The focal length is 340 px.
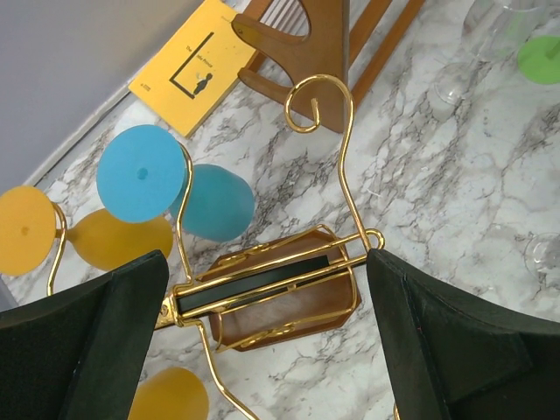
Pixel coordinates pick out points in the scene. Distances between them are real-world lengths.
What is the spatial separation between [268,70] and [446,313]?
0.543 m

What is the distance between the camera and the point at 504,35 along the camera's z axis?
353 millimetres

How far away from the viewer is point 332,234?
1.594ft

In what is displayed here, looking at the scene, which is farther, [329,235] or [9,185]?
[9,185]

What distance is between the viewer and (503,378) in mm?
60

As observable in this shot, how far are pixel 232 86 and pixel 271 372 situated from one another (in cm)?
44.0

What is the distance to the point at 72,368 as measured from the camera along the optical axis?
0.082m

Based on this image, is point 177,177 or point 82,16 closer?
point 177,177

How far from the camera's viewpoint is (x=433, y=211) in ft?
1.562

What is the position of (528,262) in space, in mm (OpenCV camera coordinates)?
(321, 63, 445)

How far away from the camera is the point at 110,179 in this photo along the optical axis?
0.858 ft

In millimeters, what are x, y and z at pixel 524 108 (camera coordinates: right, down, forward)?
(341, -150, 479)

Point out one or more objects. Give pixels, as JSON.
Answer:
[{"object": "blue wine glass", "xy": [144, 172]}]

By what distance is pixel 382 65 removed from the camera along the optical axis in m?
0.501

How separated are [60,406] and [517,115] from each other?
0.583m

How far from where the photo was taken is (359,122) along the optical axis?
20.28 inches

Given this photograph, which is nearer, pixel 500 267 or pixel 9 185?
pixel 500 267

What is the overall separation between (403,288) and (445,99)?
0.481 m
